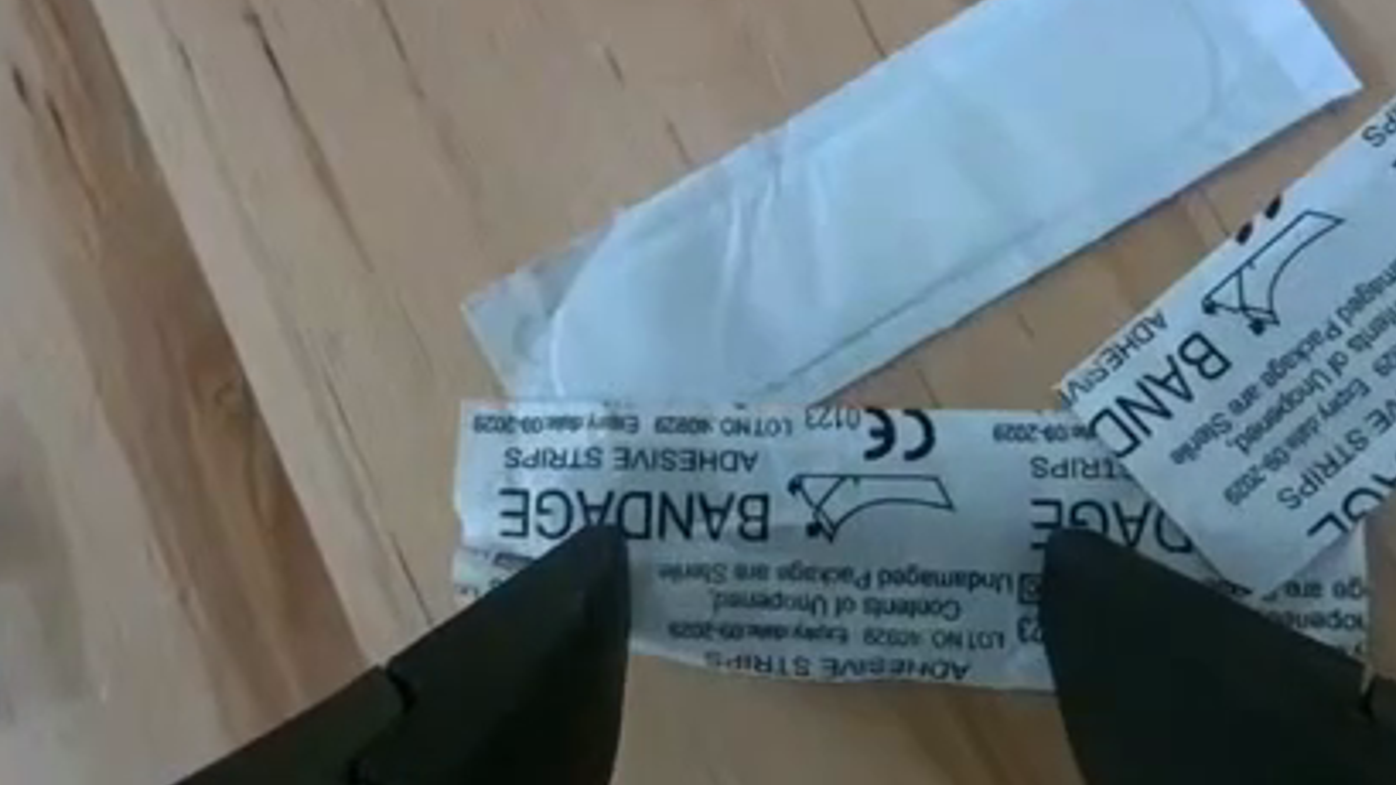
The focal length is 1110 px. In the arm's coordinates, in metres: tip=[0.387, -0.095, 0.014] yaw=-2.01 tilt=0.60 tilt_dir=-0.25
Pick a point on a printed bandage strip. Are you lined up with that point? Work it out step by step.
Printed bandage strip: pixel (906, 547)
Spot straight below the gripper: (844, 599)
Gap right in the image ≈ 0.006 m
Gap up in the image ≈ 0.005 m
Image right, in the arm's axes = (cos(yaw), sin(yaw)) = (cos(-2.01), sin(-2.01)) = (-0.425, -0.905)
Image up, in the arm's axes = (-sin(yaw), cos(yaw)) = (0.905, -0.425)
Move = gap right × image right + gap up × image up = 0.006 × (-0.425, -0.905) + 0.005 × (0.905, -0.425) = (0.002, -0.008) m
Goal = tip + move = (0.387, -0.095) + (0.002, -0.008) = (0.389, -0.103) m
Length of the move = √(0.002² + (-0.008)²) = 0.008 m
Lined up (within 0.02 m)? 0.008 < 0.02, so yes
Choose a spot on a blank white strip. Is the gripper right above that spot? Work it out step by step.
Blank white strip: pixel (923, 124)
Spot straight below the gripper: (844, 599)
Gap right in the image ≈ 0.010 m
Gap up in the image ≈ 0.049 m
Image right, in the arm's axes = (cos(yaw), sin(yaw)) = (cos(-2.01), sin(-2.01)) = (-0.425, -0.905)
Image up, in the arm's axes = (-sin(yaw), cos(yaw)) = (0.905, -0.425)
Move = gap right × image right + gap up × image up = 0.010 × (-0.425, -0.905) + 0.049 × (0.905, -0.425) = (0.040, -0.030) m
Goal = tip + move = (0.387, -0.095) + (0.040, -0.030) = (0.427, -0.125) m
Length of the move = √(0.040² + (-0.030)²) = 0.050 m
Lined up (within 0.02 m)? 0.050 ≥ 0.02, so no
